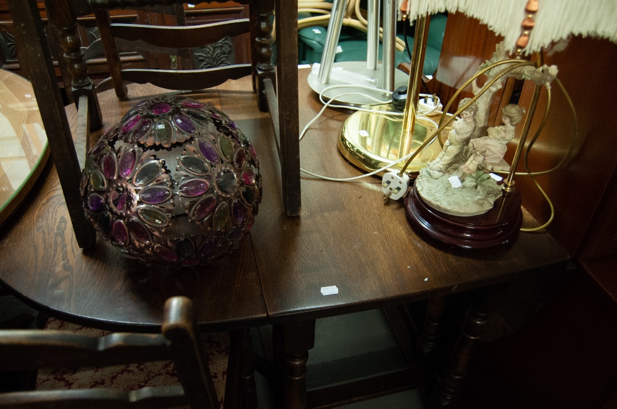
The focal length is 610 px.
The distance separating the brass lamp stem at (413, 85) and the chair back slat at (181, 33) is roughly 63 cm.
Measured from the camera, the jewelled lamp shade at (173, 183) is 91 cm away.
Along the camera's viewing axis, the chair back slat at (181, 33) is 152 cm out.
From where the picture was taken, the brass lamp stem at (413, 85) is about 124 cm away.
